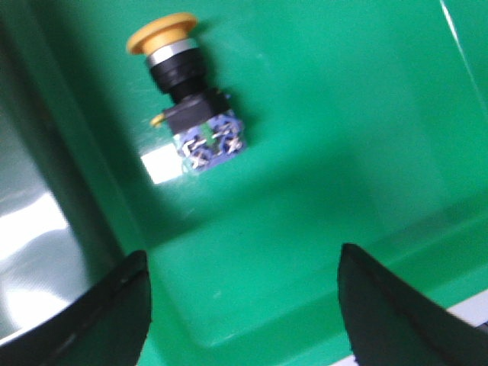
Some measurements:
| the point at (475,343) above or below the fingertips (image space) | below |
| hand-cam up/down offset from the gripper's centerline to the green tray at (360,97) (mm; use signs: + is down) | -35 |
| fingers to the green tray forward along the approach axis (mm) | 126 |
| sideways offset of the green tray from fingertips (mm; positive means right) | +66 |
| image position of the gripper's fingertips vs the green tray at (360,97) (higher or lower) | lower |
